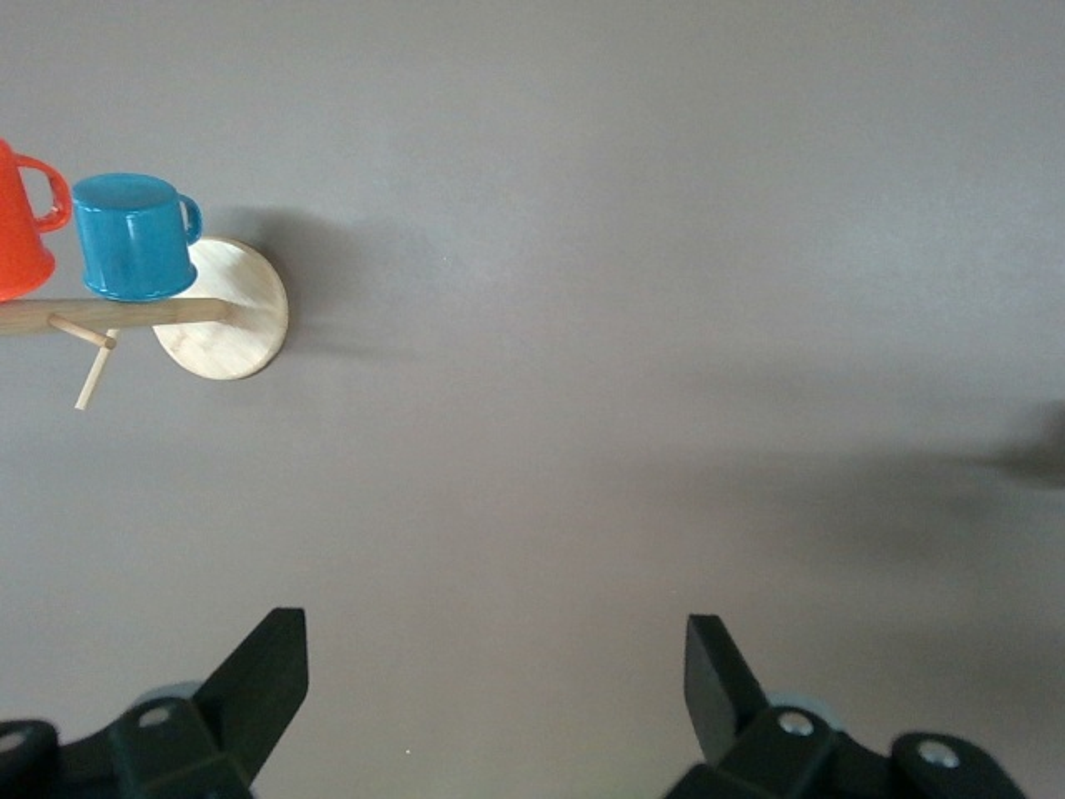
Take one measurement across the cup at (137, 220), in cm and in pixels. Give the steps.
Actual span ≈ 8.8 cm
Endpoints: (137, 175), (137, 300)
Span in the image = 300 − 175 = 125 px
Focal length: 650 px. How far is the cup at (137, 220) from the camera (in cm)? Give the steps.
Depth = focal length × actual span ÷ span in the image = 650 × 8.8 ÷ 125 = 45.8 cm
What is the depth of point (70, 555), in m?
0.657
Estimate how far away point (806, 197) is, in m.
0.544
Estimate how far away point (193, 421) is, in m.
0.621
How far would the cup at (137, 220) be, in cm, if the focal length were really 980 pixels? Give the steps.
Depth = focal length × actual span ÷ span in the image = 980 × 8.8 ÷ 125 = 69.0 cm
